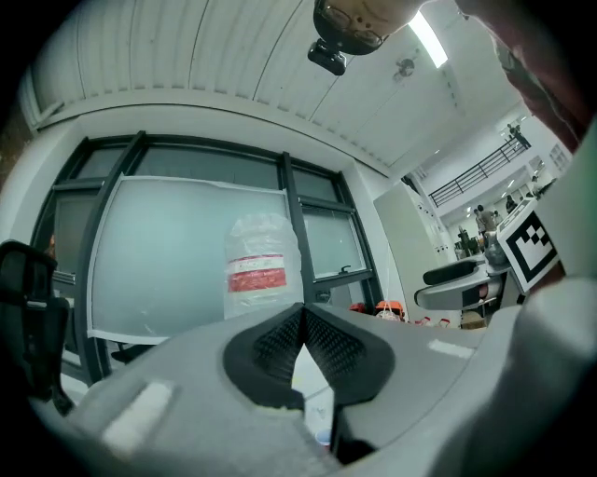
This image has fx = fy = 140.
depth of the spot at (304, 128)
1: 0.87 m
2: 1.45 m
3: 2.42 m
4: 0.52 m
2: 1.45 m

From where this photo was taken, how far away is the spot at (299, 180)?
1: 5.26 m
2: 3.65 m
3: 2.53 m
4: 1.75 m
4: 1.75 m

For the log: distance between the spot at (354, 242) and the spot at (280, 128)?
1: 3.32 m
2: 1.59 m
2: 1.59 m

Tell me the distance from the viewpoint to the bottle at (257, 265).
1: 0.40 m
2: 0.25 m
3: 0.63 m
1: 0.40 m

Determine whether the spot at (379, 234) is located at a distance greater than 3 m from the camera.
1: Yes
2: No
2: No

Does the spot at (354, 242) appear closer to the camera than the spot at (280, 128) in this picture?
1: No
2: Yes
1: No

